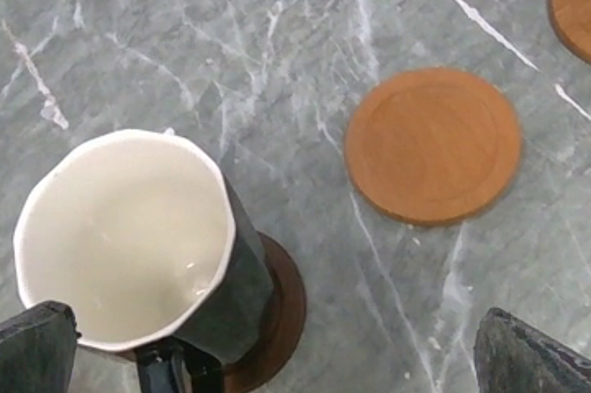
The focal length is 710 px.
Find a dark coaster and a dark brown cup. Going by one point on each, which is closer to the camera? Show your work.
Dark coaster: at (287, 328), depth: about 34.6 cm
Dark brown cup: at (130, 244), depth: about 29.2 cm
Comparison: 29.2 < 34.6
Closer to the camera: dark brown cup
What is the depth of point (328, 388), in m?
0.337
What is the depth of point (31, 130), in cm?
42.5
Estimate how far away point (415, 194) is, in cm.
35.7
